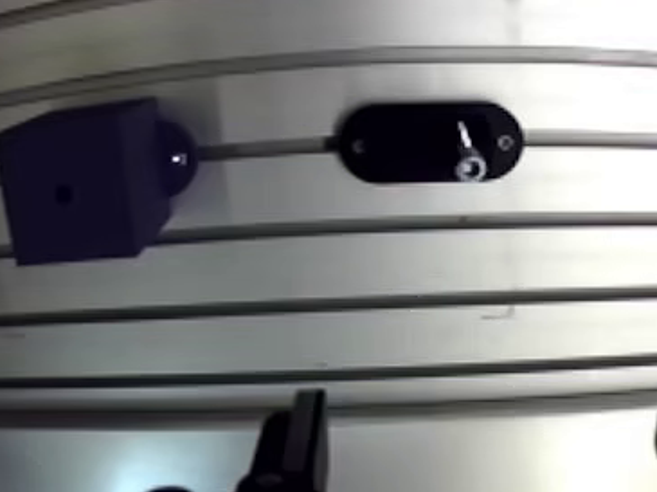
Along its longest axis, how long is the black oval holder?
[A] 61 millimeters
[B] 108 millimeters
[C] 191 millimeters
[B] 108 millimeters
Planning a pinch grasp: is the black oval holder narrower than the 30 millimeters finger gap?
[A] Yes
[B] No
[B] No
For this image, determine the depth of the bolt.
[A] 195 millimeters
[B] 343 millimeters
[B] 343 millimeters
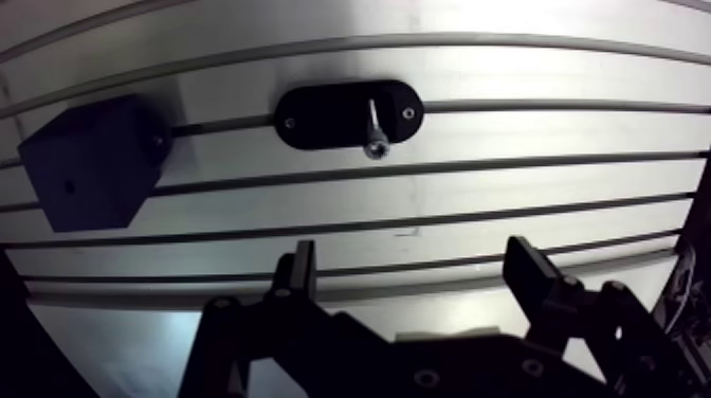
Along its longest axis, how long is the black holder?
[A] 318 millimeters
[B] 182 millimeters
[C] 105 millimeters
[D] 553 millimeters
[C] 105 millimeters
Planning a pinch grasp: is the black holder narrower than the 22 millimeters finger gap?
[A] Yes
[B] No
[B] No
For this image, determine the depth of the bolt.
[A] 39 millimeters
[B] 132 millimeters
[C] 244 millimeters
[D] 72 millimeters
[C] 244 millimeters
